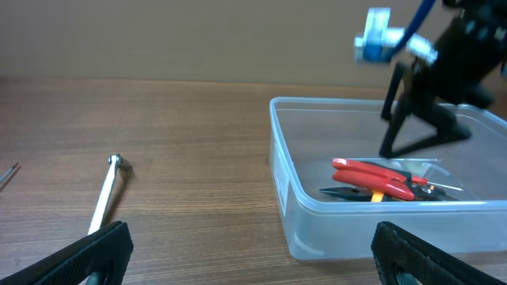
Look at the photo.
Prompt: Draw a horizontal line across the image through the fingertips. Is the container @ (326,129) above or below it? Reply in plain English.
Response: In the image, the container @ (326,129) is above the fingertips.

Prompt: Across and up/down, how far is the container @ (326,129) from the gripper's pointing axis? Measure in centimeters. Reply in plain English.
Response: It's 10.2 cm right and 7.0 cm down in the gripper's frame.

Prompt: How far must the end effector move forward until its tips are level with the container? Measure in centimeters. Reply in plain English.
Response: Close to 26.3 cm.

